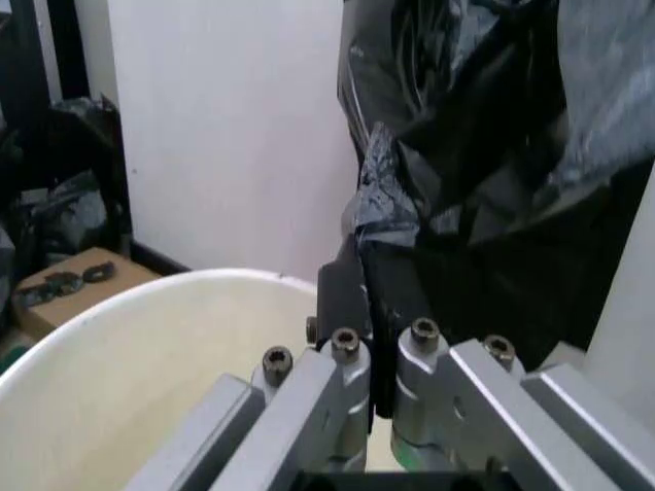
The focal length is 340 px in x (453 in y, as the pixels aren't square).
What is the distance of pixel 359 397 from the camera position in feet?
0.283

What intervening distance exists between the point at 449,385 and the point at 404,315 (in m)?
0.022

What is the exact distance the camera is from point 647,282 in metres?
0.354

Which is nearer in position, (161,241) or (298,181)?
(298,181)

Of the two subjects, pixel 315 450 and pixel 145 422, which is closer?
pixel 315 450

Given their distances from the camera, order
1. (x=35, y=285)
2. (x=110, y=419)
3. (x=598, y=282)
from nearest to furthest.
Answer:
1. (x=110, y=419)
2. (x=598, y=282)
3. (x=35, y=285)

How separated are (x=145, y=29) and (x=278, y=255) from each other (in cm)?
42.4

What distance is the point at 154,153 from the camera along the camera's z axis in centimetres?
70.0

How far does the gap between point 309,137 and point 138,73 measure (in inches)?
16.57

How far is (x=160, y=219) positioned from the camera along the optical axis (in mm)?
741

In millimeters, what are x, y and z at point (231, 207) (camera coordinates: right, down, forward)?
(-179, -53, 619)

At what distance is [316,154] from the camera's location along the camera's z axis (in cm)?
51.2

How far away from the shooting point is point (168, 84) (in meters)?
0.638

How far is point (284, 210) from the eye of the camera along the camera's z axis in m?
0.561

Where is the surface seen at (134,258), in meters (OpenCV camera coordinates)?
(-0.488, 0.026, 0.835)

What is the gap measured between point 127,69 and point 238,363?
0.639m

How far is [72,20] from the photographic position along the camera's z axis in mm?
1023
